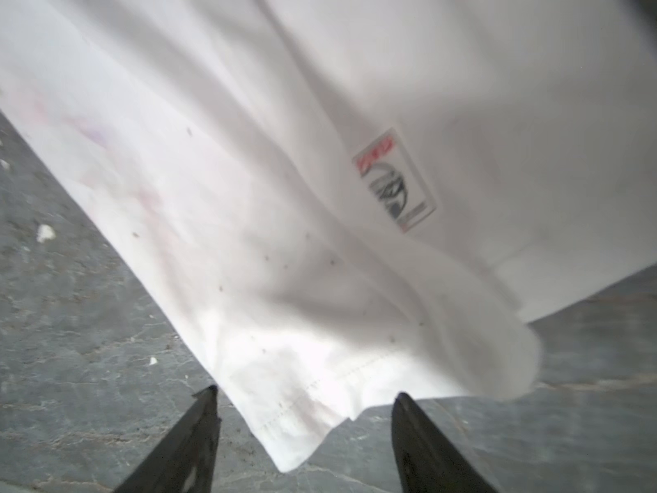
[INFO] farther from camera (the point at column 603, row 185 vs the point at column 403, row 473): point at column 603, row 185
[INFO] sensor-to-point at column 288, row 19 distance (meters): 0.102
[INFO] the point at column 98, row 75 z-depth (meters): 0.112
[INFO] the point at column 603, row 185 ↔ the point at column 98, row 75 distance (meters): 0.204
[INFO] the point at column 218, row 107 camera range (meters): 0.108
